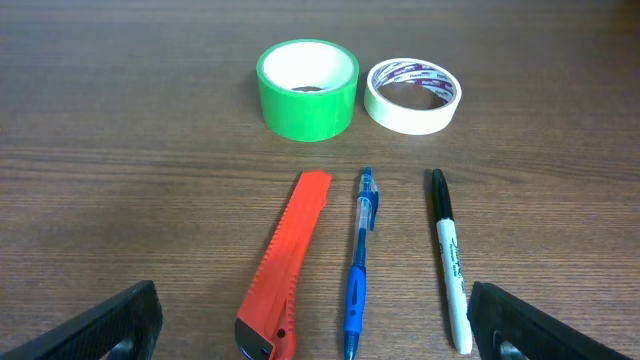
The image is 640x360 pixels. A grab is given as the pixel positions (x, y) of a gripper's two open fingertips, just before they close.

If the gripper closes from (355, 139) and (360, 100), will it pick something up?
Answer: No

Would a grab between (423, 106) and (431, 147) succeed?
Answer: Yes

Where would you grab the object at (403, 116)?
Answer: [[357, 75], [392, 95]]

